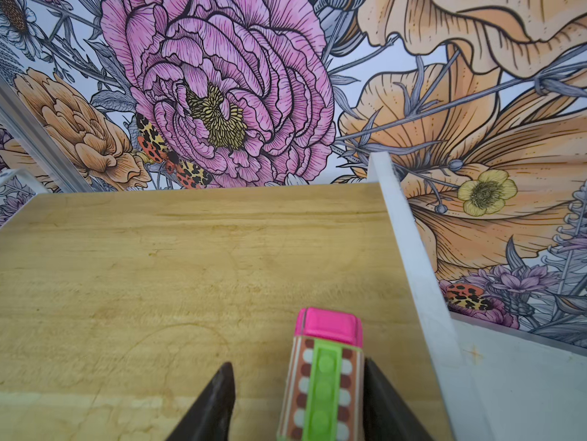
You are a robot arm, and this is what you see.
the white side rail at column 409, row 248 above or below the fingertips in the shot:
above
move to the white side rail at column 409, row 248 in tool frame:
right 5.5 cm; up 2.7 cm; forward 4.1 cm
